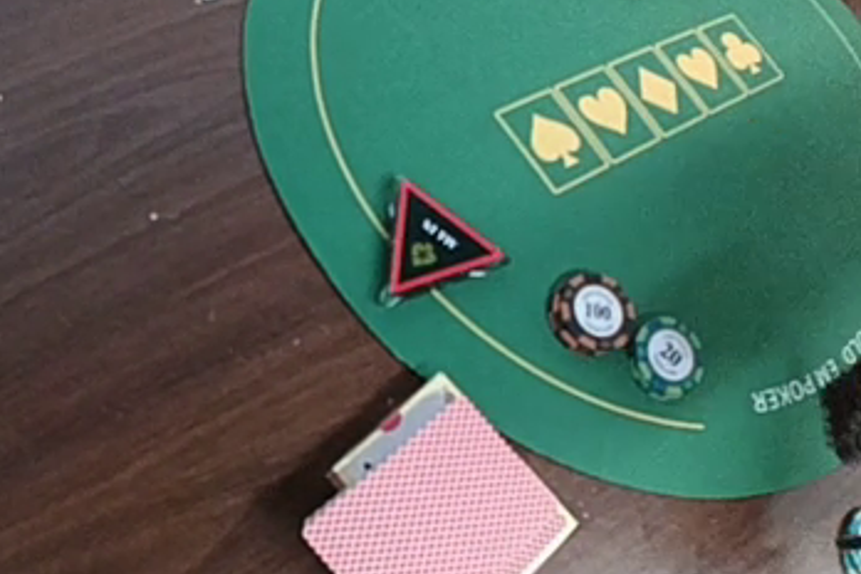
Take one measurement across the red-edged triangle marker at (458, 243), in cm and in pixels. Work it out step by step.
Real size ≈ 5.1 cm
Opposite edges: (394, 238), (498, 247)
Apparent size = sqrt((498 - 394)^2 + (247 - 238)^2) = 104 px
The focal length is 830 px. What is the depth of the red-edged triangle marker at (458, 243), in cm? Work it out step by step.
Distance = focal length * real size / apparent size = 830 * 5.1 / 104 = 40.7 cm
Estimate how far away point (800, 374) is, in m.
0.41
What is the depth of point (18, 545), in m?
0.33
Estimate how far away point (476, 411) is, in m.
0.34
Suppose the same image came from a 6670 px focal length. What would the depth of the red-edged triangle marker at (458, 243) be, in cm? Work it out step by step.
Distance = focal length * real size / apparent size = 6670 * 5.1 / 104 = 327.1 cm
